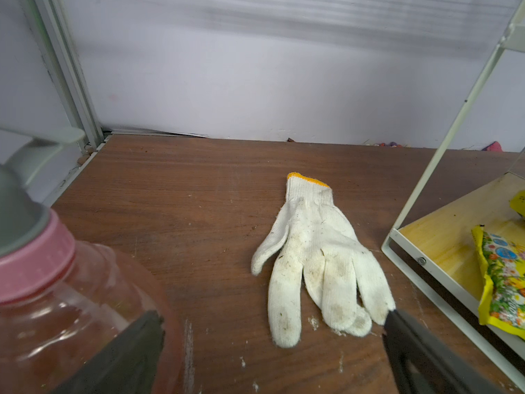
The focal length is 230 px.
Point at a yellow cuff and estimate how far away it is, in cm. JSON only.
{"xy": [309, 179], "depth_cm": 32.7}
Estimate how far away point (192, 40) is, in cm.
37.1
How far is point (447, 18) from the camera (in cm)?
40.1
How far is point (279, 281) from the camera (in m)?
0.213
